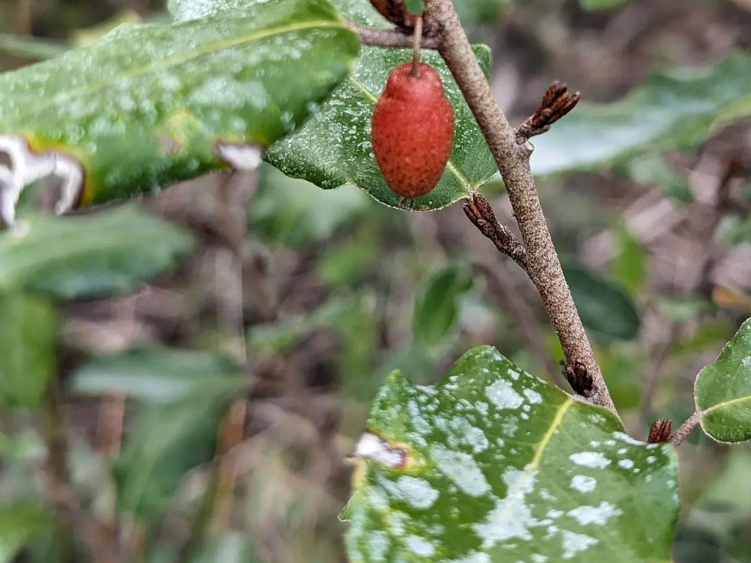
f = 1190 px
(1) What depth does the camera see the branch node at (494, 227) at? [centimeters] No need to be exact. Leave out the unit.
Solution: 14
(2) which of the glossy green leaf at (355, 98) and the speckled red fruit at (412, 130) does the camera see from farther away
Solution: glossy green leaf
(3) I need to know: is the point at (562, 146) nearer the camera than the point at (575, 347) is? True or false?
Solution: false
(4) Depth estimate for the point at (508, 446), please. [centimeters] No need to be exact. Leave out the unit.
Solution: 13
